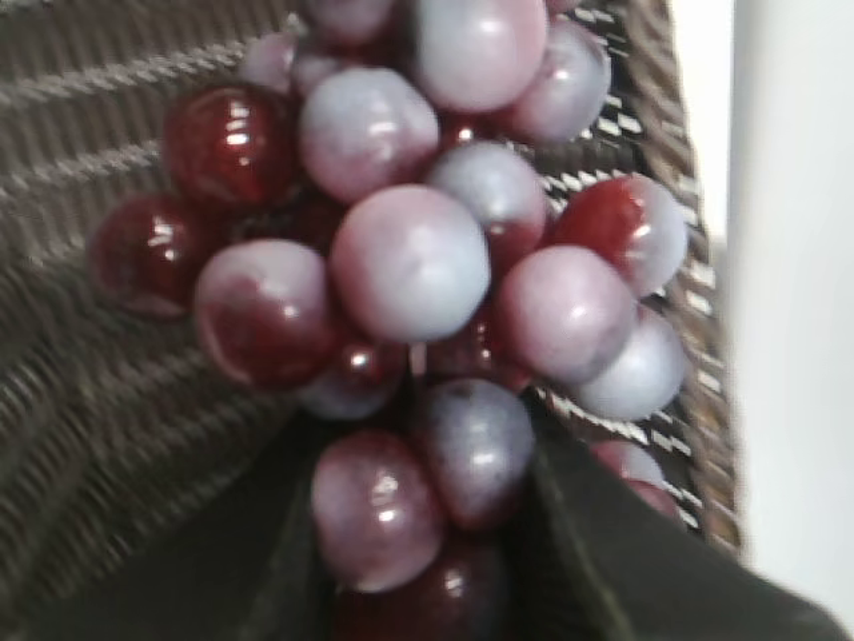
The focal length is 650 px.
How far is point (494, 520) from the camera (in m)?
0.087
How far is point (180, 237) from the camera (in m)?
0.093
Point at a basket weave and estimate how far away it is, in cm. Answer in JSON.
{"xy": [94, 402], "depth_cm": 19.6}
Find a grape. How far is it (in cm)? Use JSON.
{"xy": [415, 267], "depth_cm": 7.4}
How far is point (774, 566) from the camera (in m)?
0.299
